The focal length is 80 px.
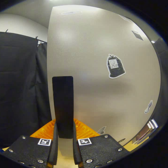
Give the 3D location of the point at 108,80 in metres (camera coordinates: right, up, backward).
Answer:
(0.048, 0.009, -0.145)

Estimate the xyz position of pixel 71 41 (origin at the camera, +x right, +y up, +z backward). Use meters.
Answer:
(-0.021, 0.104, -0.139)

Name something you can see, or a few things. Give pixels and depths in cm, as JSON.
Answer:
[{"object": "pale grey matte cabinet door", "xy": [101, 70], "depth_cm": 14.4}, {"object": "black rubbish bag", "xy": [115, 66], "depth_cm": 14.4}]

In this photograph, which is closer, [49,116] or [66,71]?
[66,71]

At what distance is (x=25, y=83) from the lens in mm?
823

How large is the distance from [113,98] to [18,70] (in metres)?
1.08

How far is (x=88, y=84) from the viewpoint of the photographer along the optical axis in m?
0.14

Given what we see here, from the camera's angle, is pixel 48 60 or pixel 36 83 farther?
pixel 36 83

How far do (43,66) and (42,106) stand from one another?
0.65m

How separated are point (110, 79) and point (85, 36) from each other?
0.388 feet

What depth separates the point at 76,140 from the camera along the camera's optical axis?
2.63 inches

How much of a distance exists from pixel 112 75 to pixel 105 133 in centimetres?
15.7

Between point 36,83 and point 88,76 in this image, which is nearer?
point 88,76

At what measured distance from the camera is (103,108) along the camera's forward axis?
0.15 m

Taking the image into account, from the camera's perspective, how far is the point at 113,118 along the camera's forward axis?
148mm

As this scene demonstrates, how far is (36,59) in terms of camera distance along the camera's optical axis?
95.8cm

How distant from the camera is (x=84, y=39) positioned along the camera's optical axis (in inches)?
5.52

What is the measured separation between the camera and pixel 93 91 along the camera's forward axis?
145 mm
